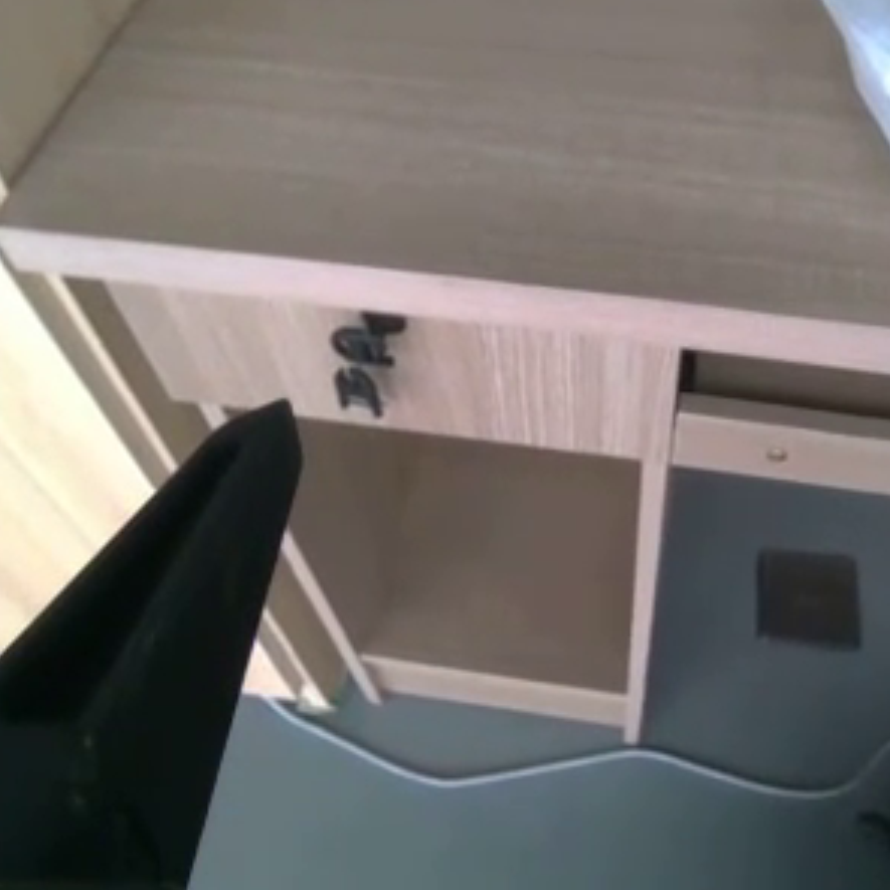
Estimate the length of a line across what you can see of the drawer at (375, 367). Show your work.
Real span ≈ 27.9 cm
Edge pixels: (137, 338), (670, 405)
Span in the image = √((670 - 137)² + (405 - 338)²) = 537 px
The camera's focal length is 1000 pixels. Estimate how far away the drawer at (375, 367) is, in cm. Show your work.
Depth = focal length · real span / span in the image = 1000 · 27.9 / 537 = 52.0 cm
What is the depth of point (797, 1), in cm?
53.8
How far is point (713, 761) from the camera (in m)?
1.01
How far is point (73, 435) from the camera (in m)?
0.59
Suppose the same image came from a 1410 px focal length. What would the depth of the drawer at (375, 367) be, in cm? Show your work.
Depth = focal length · real span / span in the image = 1410 · 27.9 / 537 = 73.3 cm
